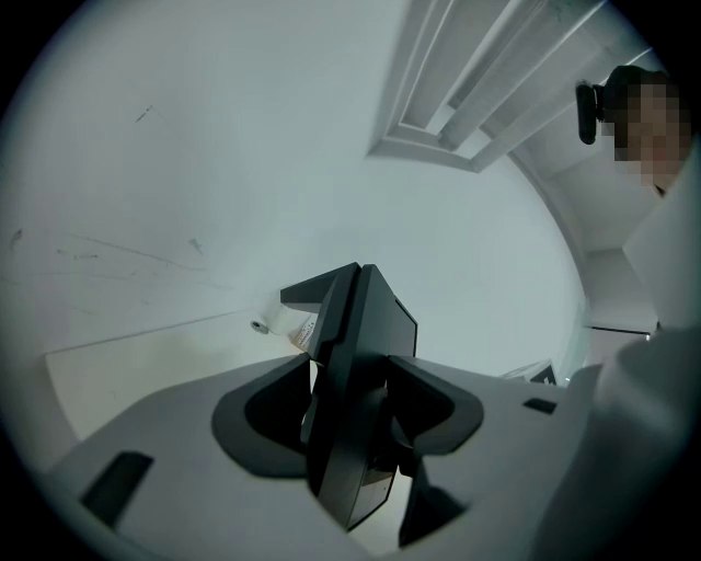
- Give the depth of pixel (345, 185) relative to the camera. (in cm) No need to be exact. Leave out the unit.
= 64
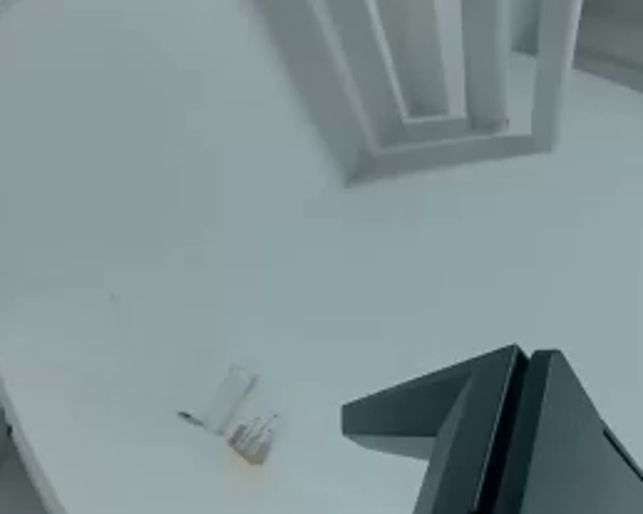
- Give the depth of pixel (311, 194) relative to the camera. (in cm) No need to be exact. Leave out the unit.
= 123
